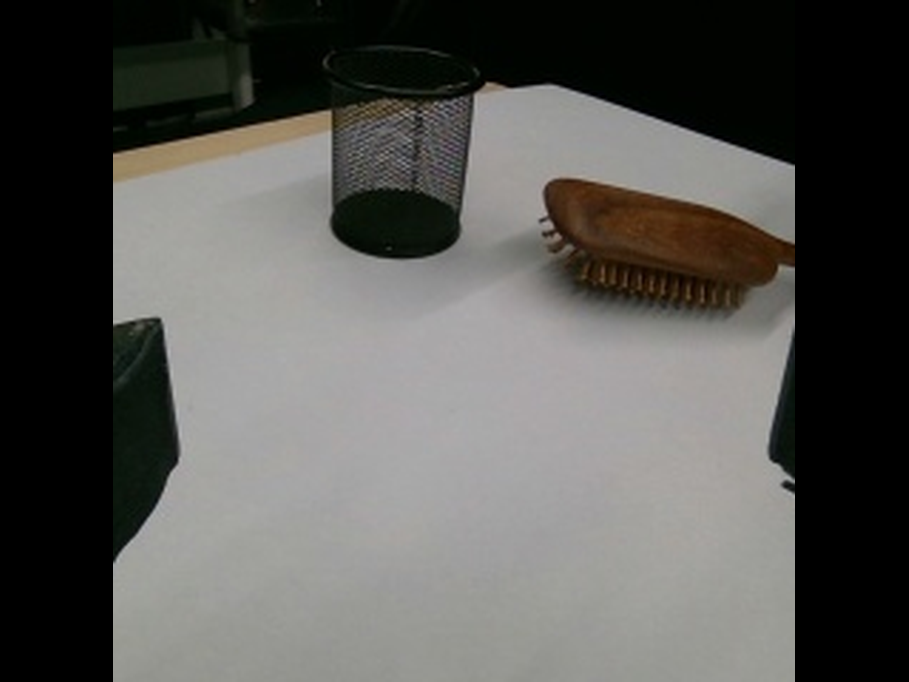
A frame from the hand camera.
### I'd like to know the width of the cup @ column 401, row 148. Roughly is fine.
7cm.

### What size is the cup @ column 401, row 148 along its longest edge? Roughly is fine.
13cm.

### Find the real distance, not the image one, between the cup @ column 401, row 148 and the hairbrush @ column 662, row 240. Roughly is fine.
15cm.

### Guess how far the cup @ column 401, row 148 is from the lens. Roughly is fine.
33cm.

